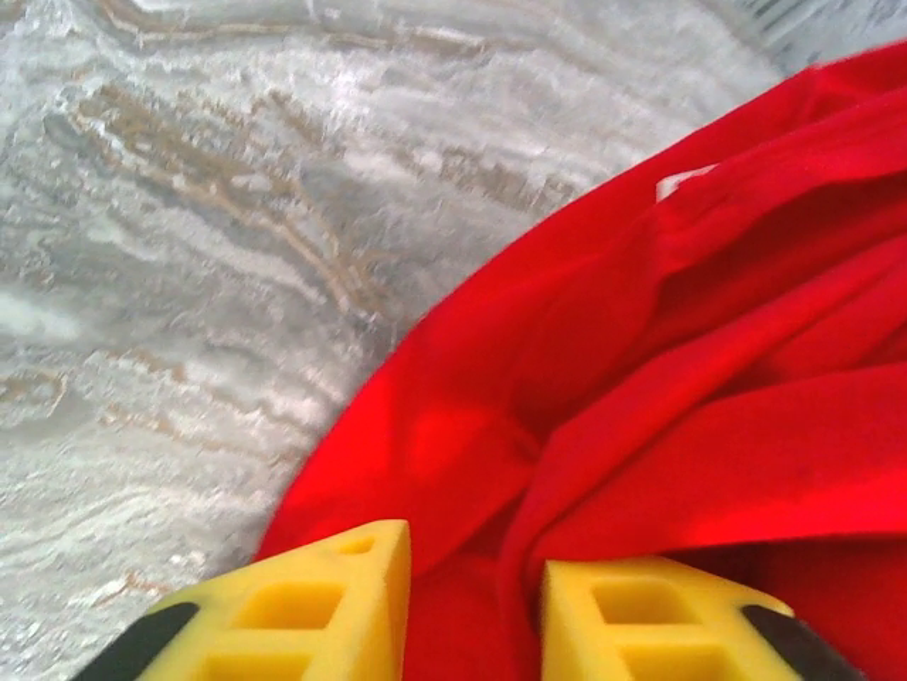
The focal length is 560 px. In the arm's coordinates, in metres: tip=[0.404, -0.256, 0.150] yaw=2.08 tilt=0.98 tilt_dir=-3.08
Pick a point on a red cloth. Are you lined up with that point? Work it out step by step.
Red cloth: pixel (625, 422)
Where the gripper would land if it went straight down: (271, 562)
Offset right in the image: about 0.008 m
Offset up in the image: about 0.017 m
Image right, in the arm's axes = (cos(yaw), sin(yaw)) = (cos(2.08), sin(2.08)) = (-0.487, 0.873)
Image up, in the arm's axes = (-sin(yaw), cos(yaw)) = (-0.873, -0.487)
Move = offset right * image right + offset up * image up = 0.008 * (-0.487, 0.873) + 0.017 * (-0.873, -0.487) = (-0.019, -0.001) m
Goal = tip + move = (0.404, -0.256) + (-0.019, -0.001) = (0.385, -0.257) m
Length of the move = sqrt((-0.019)^2 + (-0.001)^2) = 0.019 m
Lined up (within 0.02 m)? 0.019 < 0.02, so yes
